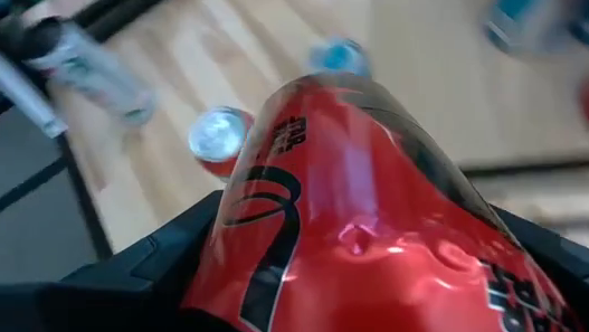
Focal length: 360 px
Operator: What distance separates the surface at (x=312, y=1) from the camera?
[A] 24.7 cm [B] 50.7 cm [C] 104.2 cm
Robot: B
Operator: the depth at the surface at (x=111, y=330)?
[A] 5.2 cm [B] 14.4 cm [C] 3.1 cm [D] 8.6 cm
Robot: A
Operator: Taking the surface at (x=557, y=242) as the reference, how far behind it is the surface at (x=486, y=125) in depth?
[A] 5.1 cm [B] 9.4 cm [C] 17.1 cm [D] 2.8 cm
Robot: C
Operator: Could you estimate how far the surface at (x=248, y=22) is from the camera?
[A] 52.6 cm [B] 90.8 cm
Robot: A
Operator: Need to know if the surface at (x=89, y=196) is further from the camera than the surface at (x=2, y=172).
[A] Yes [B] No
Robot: B
